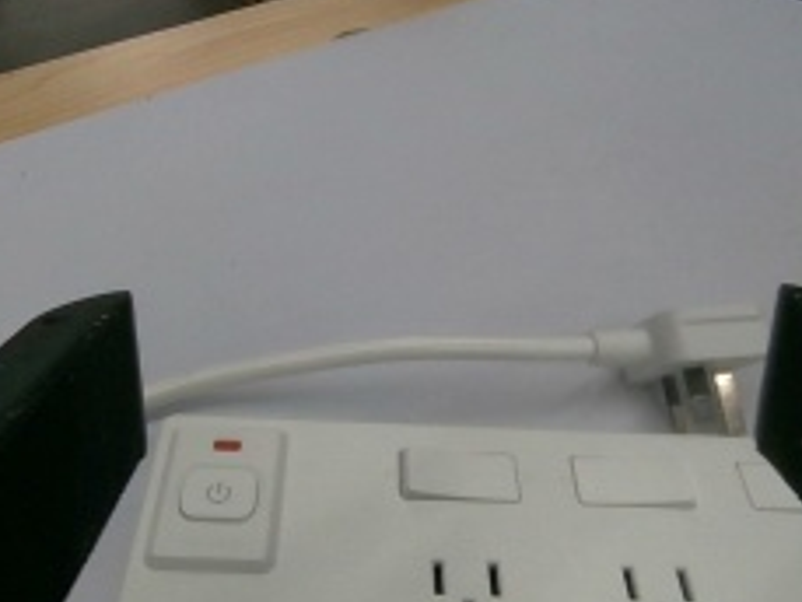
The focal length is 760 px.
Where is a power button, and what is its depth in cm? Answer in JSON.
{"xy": [218, 495], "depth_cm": 17.9}
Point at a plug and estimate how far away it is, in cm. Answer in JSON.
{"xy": [695, 351], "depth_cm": 21.6}
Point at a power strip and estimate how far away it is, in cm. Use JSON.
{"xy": [502, 561], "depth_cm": 17.4}
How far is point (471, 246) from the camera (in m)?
0.29
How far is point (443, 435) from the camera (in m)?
0.20
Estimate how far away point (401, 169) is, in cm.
32.4
